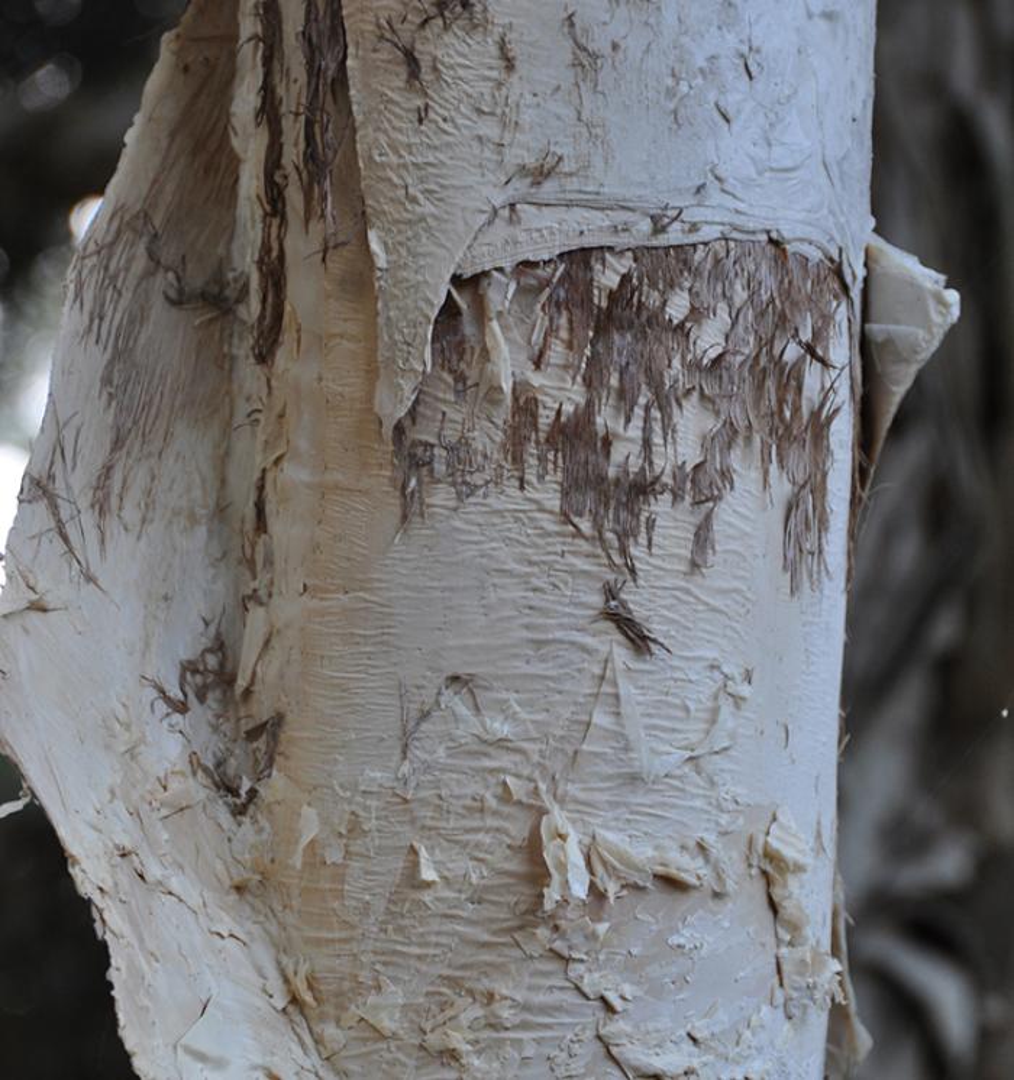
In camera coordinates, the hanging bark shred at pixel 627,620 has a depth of 26 inches.
